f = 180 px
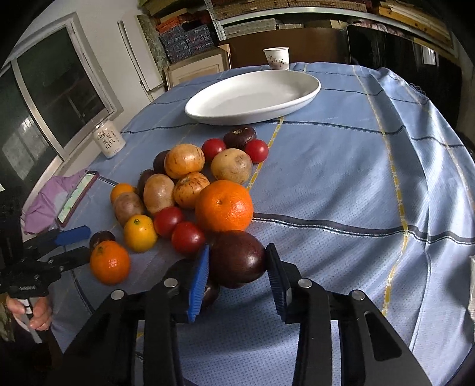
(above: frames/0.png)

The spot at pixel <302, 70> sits 16 in from the camera.
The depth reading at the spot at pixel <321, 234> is 5 in.
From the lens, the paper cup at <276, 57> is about 15 in away.
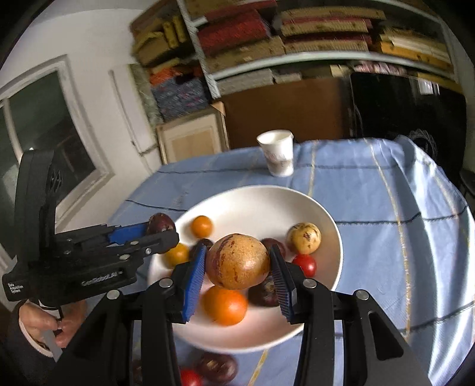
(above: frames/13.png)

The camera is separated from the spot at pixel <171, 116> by 56 in.
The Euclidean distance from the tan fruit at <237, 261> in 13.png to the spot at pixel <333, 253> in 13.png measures 5 in.
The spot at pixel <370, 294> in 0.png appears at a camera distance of 4 in.
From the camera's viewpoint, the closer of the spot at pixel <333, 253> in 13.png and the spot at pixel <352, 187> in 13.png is the spot at pixel <333, 253> in 13.png.
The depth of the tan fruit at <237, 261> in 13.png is 4 in.
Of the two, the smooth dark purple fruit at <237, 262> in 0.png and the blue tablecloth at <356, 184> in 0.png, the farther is the blue tablecloth.
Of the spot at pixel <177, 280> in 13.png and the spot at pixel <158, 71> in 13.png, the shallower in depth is the spot at pixel <177, 280> in 13.png.
